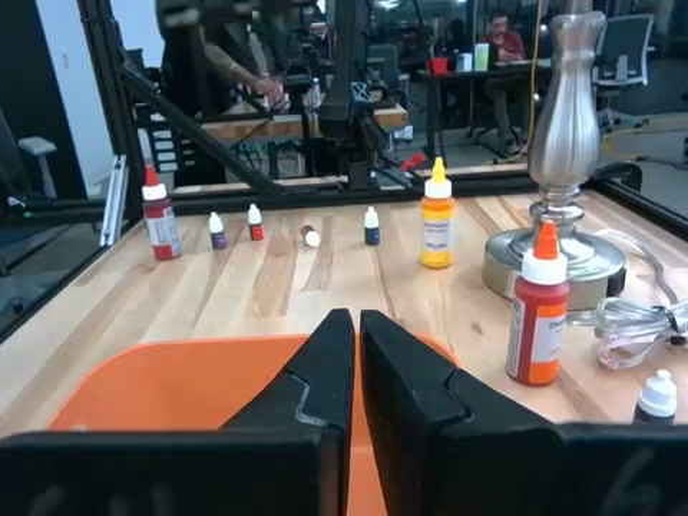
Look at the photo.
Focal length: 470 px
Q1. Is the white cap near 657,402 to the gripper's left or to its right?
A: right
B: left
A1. A

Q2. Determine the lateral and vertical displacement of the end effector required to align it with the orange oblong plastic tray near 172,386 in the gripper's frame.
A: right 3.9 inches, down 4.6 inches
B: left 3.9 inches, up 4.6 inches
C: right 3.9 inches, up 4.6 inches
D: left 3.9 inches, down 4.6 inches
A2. D

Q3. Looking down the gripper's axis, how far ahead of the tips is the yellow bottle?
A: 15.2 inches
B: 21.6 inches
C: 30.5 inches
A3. A

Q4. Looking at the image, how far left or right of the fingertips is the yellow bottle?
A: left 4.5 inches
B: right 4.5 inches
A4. B

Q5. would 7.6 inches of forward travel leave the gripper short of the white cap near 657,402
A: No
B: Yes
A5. A

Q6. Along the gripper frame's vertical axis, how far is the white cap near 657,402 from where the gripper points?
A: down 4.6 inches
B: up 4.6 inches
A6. A

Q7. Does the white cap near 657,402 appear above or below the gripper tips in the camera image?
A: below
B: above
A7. A

